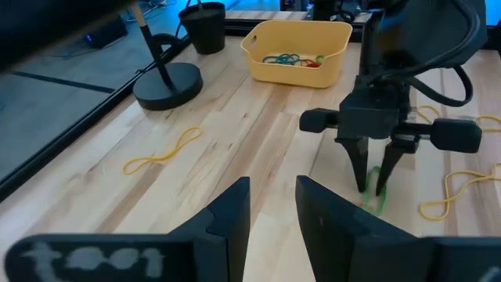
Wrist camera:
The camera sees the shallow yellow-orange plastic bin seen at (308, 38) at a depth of 22.4 in.
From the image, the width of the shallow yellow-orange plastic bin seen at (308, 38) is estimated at 8.3 in.
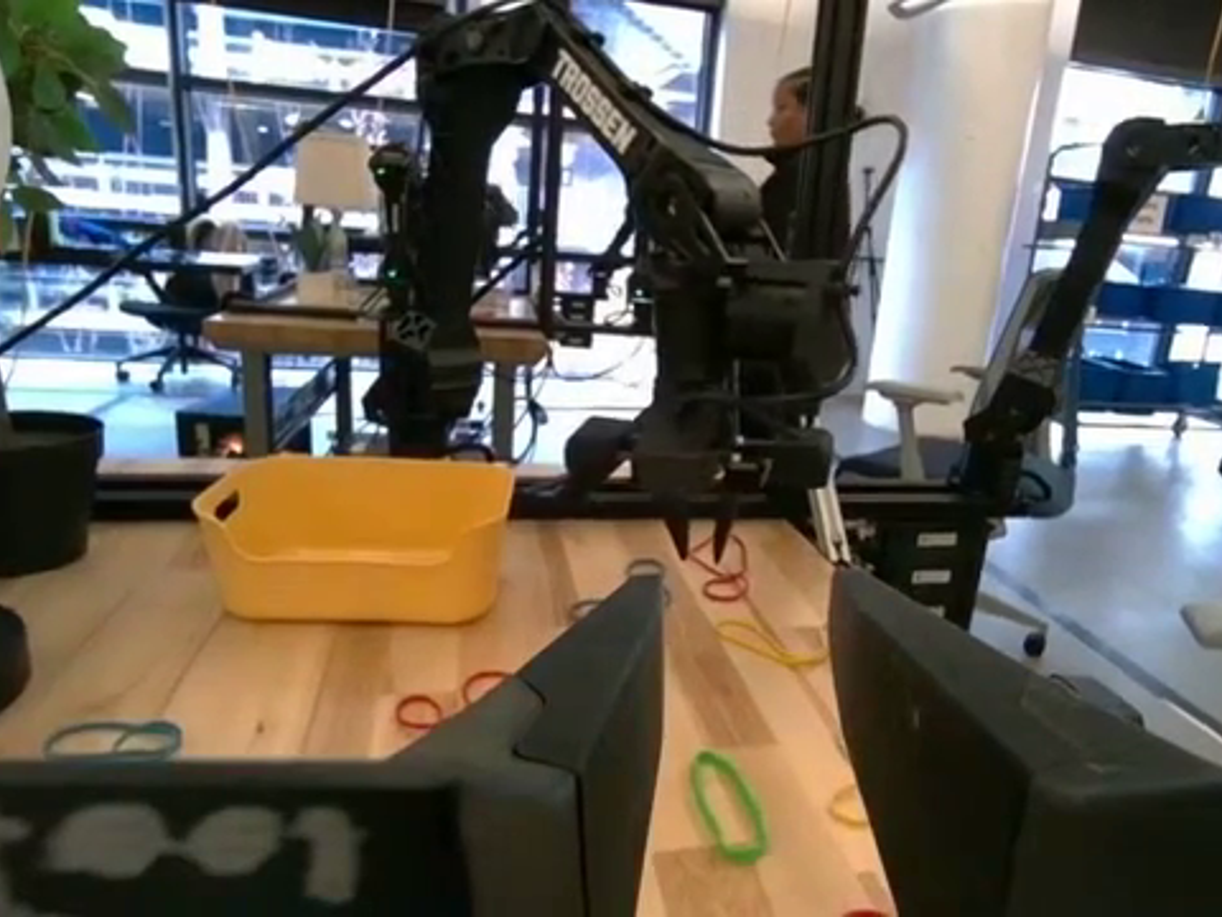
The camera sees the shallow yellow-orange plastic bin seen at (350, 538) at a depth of 26.3 in.
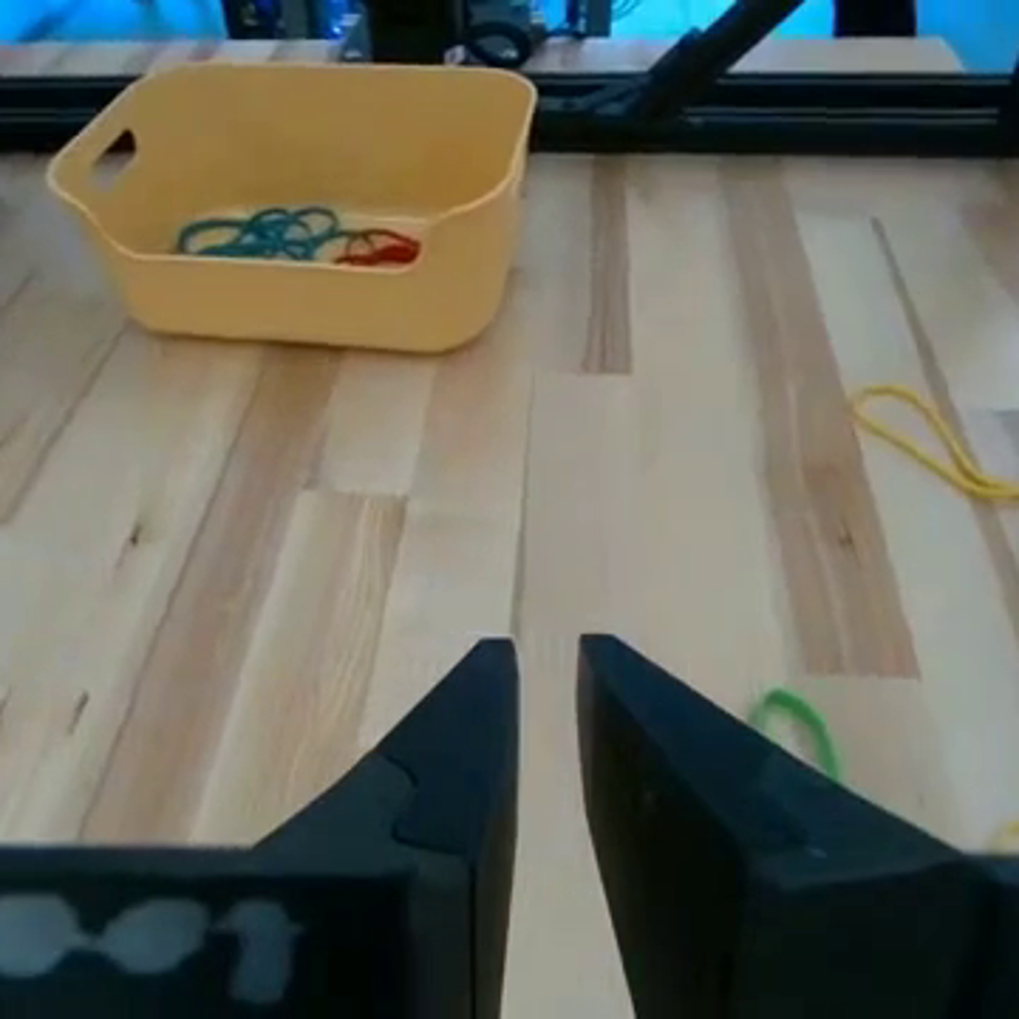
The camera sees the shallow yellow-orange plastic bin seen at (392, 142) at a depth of 18.8 in.
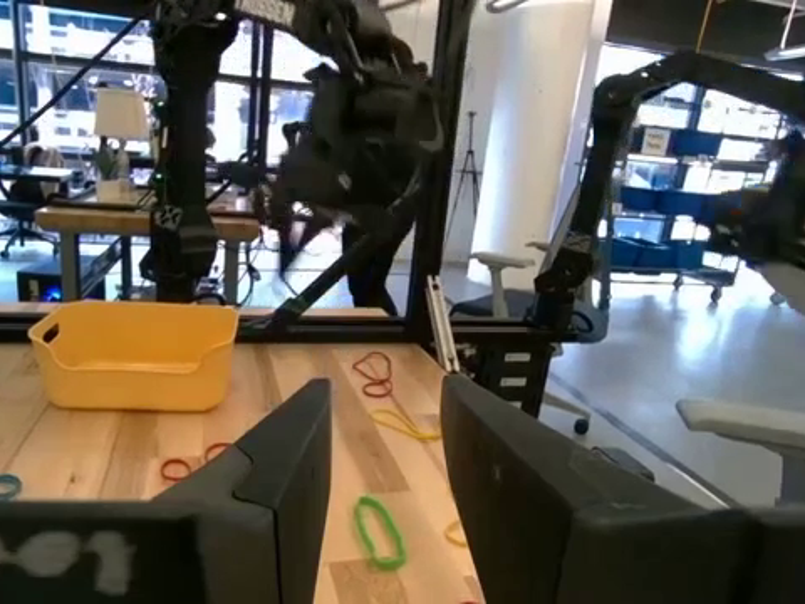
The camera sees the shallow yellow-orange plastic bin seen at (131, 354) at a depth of 26.4 in.
